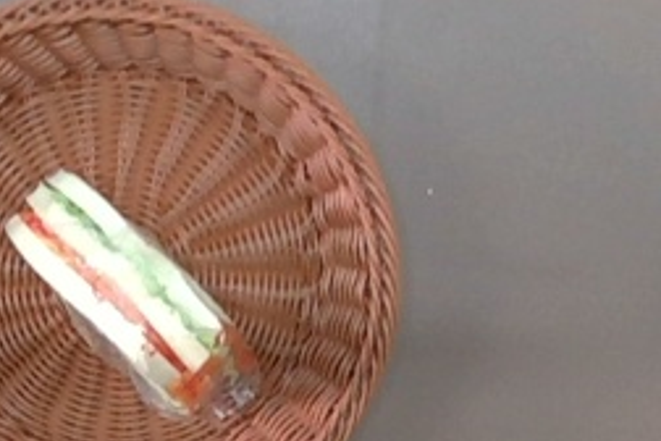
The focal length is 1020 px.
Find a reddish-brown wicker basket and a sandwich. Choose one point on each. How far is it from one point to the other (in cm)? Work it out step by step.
Reddish-brown wicker basket: pixel (200, 124), depth: about 55.3 cm
Sandwich: pixel (187, 360), depth: about 46.8 cm
Gap in the image plane: about 12.7 cm
Depth gap = 55.3 - 46.8 = 8.5 cm
Distance = sqrt(gap in the image plane^2 + depth gap^2) = sqrt(12.7^2 + 8.5^2) = 15.3 cm
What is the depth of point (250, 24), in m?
0.499
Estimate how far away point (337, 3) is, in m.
0.553
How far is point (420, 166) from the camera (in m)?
0.573
